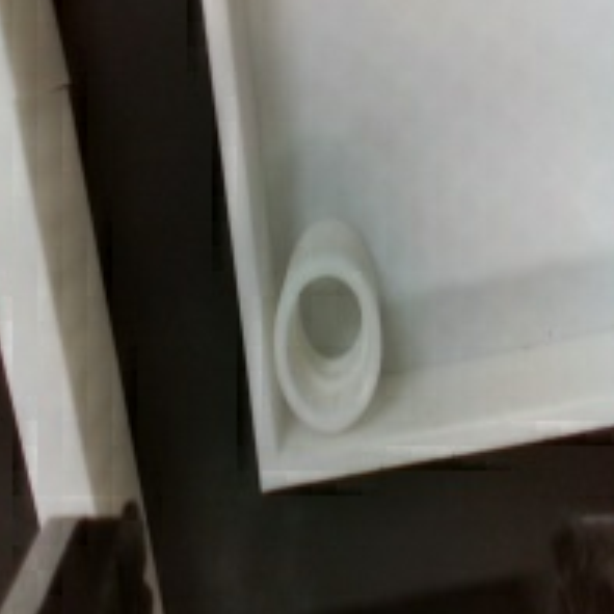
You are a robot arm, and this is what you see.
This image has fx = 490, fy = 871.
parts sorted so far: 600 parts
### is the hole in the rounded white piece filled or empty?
empty

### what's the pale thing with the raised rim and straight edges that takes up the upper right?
a shallow white tray

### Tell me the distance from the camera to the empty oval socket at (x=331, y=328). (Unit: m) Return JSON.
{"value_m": 0.170}

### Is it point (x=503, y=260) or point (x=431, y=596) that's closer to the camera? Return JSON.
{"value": "point (x=503, y=260)"}

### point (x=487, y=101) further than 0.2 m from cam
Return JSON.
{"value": false}

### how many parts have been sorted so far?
600 parts have been sorted so far.

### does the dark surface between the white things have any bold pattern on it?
no, it looks plain and dark with no bold pattern.

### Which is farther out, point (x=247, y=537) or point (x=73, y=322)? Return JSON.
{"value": "point (x=247, y=537)"}

